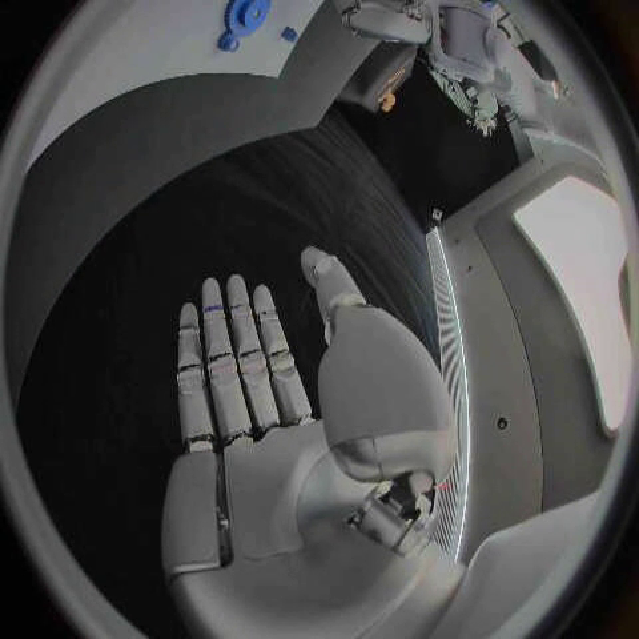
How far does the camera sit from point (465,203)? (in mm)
1965 mm
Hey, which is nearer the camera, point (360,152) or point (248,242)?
point (248,242)
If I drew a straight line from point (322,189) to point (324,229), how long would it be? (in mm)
295 mm
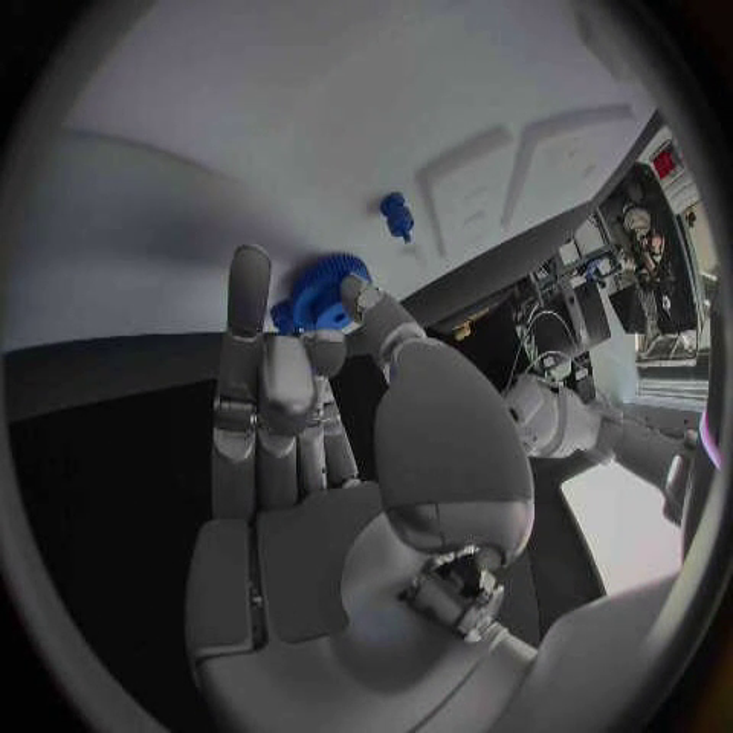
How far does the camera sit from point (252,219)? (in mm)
73 mm
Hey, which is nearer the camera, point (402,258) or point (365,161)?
point (365,161)
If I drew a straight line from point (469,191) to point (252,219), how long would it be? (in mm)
118 mm
